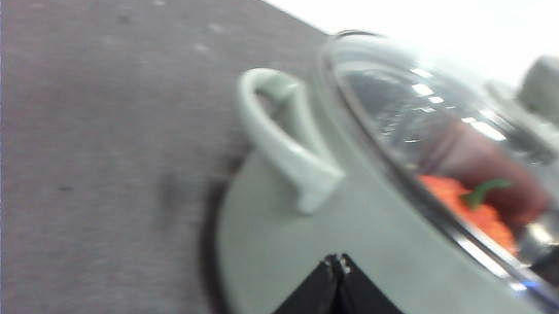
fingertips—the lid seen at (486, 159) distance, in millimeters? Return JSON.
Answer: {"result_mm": 243}
